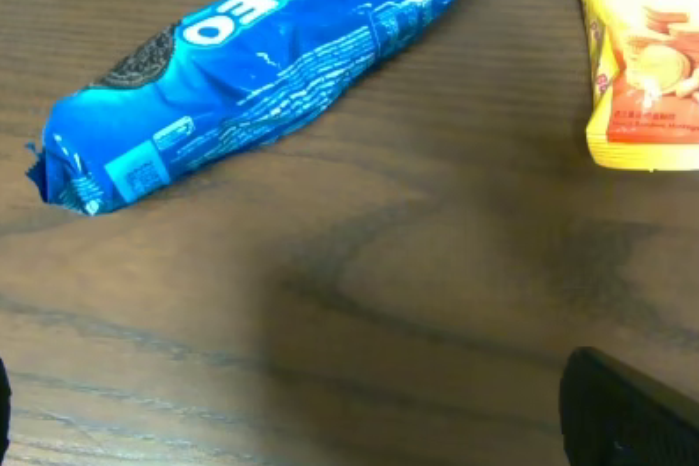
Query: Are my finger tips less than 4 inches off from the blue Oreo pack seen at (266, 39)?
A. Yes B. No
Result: B
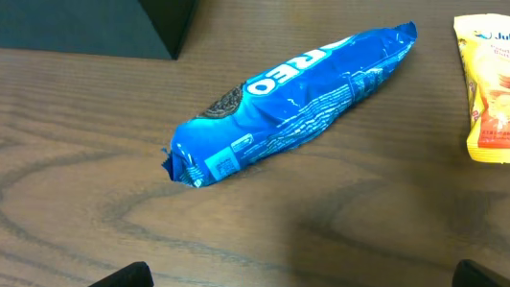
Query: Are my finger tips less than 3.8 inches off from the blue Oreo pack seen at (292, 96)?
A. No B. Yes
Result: A
